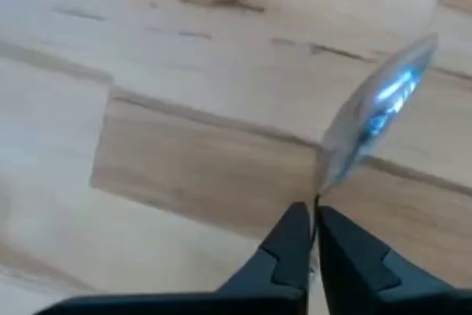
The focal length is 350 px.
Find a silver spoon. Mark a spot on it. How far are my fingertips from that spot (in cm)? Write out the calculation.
Where the fingertips would meet: pixel (321, 218), depth ≈ 10.9 cm
Silver spoon: pixel (378, 109), depth ≈ 12.1 cm
Forward = object depth - fingertip depth = 12.1 - 10.9 = 1.2 cm
Right of the fingertips ≈ 2.0 cm
Down from the fingertips ≈ -3.5 cm
Total distance = sqrt(forward^2 + right^2 + down^2) = sqrt(1.2^2 + 2.0^2 + (-3.5)^2) = 4.2 cm
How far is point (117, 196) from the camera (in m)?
0.133
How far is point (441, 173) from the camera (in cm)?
12.3
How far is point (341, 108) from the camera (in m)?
0.122
